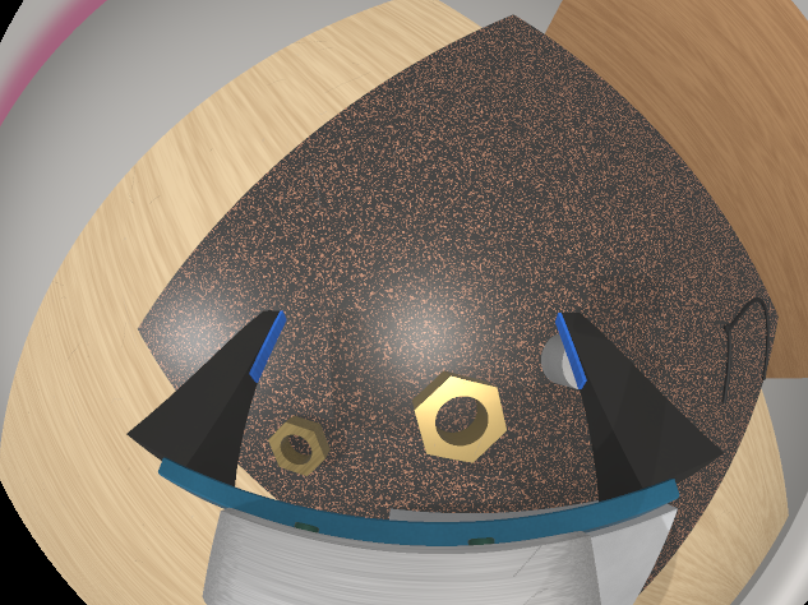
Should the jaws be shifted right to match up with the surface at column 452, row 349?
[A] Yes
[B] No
[A] Yes
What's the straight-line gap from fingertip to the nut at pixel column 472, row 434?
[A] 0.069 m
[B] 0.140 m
[A] 0.069 m
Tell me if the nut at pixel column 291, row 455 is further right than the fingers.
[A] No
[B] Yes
[A] No
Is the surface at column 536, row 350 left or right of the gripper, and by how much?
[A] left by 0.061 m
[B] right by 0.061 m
[B] right by 0.061 m
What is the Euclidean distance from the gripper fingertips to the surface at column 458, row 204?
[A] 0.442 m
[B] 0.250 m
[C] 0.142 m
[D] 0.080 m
[D] 0.080 m
